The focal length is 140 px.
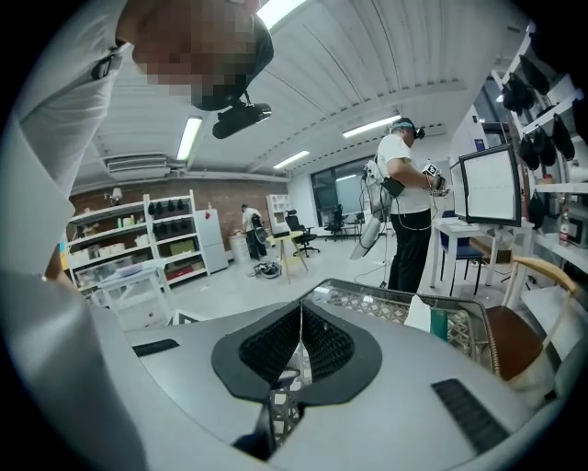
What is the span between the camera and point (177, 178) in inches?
103.94

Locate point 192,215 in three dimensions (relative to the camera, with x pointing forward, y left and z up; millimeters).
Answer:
(2595, 2354, 402)

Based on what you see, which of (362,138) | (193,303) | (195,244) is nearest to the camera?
(193,303)

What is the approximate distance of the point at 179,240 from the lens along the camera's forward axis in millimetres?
2547

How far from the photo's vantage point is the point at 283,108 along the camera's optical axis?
190.3 centimetres

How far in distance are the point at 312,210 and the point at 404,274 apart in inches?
181.36

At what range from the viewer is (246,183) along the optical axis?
4.270m

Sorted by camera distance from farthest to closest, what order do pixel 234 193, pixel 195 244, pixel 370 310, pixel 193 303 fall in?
pixel 234 193 > pixel 195 244 > pixel 193 303 > pixel 370 310

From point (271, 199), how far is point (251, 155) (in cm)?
171.2

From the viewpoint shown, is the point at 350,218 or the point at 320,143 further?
the point at 350,218

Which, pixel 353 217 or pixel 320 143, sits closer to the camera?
pixel 320 143

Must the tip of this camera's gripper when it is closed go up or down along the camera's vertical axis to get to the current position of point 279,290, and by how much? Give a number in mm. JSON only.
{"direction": "down", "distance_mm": 749}

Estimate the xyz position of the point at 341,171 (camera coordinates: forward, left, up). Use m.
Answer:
(4.564, -1.459, 2.205)

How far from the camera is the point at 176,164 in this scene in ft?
7.830

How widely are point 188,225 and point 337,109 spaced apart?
3.886 meters

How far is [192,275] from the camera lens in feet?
8.599

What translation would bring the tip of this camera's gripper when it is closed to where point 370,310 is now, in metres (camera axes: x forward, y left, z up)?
(0.284, -0.237, -0.195)

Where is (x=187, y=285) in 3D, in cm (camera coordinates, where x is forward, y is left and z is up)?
(234.6, 233.8, -107.6)

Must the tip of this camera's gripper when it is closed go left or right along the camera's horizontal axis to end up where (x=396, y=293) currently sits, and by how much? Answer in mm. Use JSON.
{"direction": "right", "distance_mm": 348}

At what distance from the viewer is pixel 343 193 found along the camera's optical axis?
15.411ft

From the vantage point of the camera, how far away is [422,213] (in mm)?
719

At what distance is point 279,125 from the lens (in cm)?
239.0

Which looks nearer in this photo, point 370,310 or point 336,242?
point 370,310

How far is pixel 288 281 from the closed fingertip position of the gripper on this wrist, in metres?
2.078

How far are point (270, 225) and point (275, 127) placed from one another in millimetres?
3247

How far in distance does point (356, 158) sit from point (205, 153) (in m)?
4.322

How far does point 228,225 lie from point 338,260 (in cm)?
320.6
